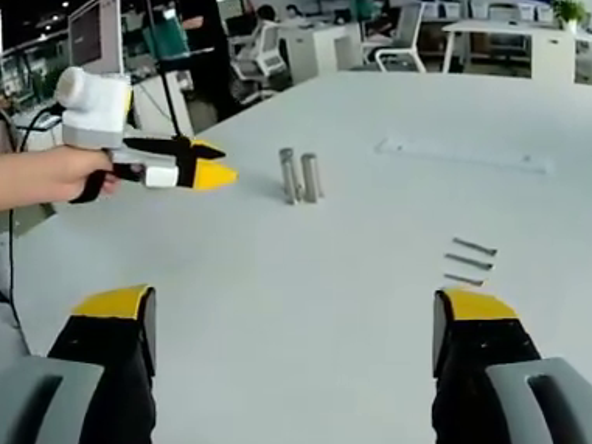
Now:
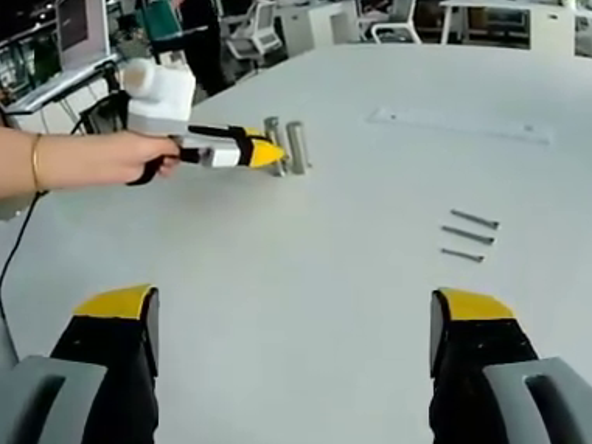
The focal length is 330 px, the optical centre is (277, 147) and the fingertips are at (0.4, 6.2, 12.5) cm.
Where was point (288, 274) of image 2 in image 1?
[300, 296]
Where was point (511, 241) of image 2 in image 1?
[510, 266]
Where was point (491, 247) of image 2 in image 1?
[490, 272]
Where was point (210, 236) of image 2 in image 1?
[223, 259]
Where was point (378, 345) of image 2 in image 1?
[383, 360]
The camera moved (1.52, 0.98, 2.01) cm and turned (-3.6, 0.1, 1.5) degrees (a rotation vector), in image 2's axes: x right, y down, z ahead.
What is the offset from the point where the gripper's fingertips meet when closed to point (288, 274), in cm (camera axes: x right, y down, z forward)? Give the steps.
Same point in image 1: (300, 296)
Lens distortion: too large to triangulate
Depth by eye: about 27.0 cm
Right of the camera: about 0.9 cm
Down from the camera: about 10.9 cm
Offset = (right, down, depth) - fingertips = (0.9, 10.9, 27.0) - (0.4, 6.2, 12.5) = (0.5, 4.7, 14.5) cm
Is that point where the fingertips would close? no
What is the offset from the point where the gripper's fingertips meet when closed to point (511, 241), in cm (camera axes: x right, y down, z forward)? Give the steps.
Same point in image 1: (510, 266)
Lens distortion: too large to triangulate
Depth by eye: about 23.2 cm
Right of the camera: about 20.9 cm
Down from the camera: about 8.4 cm
Offset = (right, down, depth) - fingertips = (20.9, 8.4, 23.2) - (0.4, 6.2, 12.5) = (20.5, 2.2, 10.7) cm
Is that point where the fingertips would close? no
